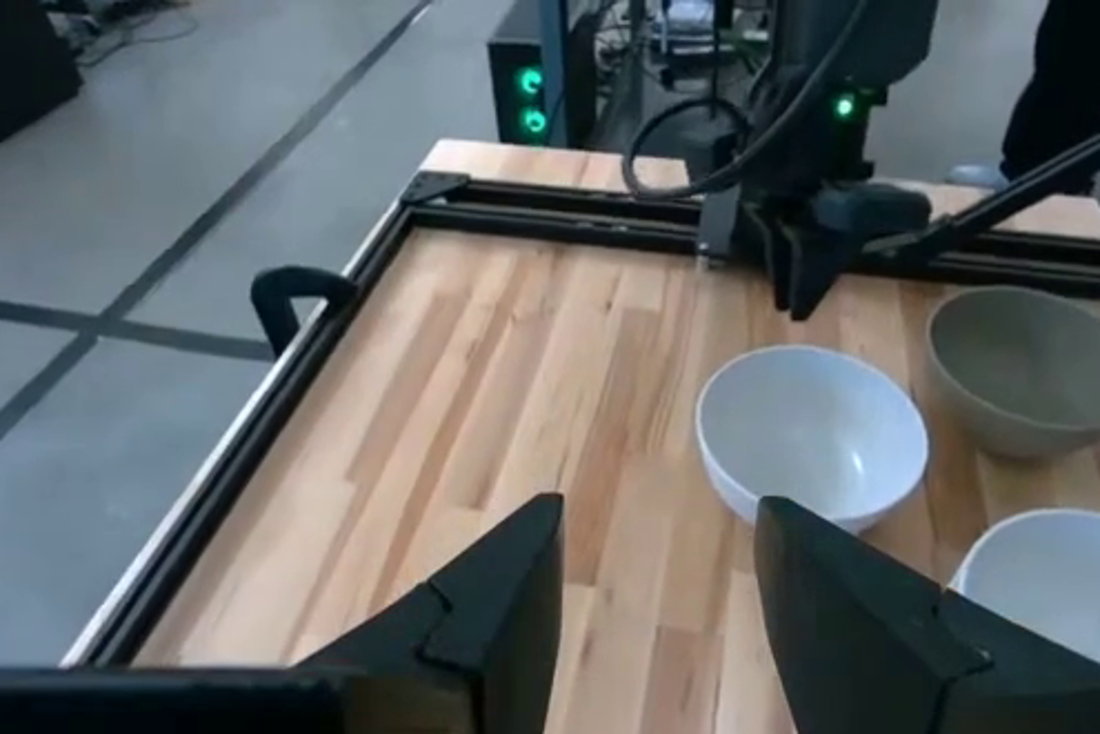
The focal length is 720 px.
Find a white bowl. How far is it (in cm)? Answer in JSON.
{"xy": [812, 437], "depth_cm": 53.9}
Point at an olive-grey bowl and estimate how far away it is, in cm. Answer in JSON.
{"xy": [1034, 368], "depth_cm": 56.9}
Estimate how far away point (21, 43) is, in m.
2.77
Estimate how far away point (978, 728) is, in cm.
5.5
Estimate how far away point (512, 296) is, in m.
0.69
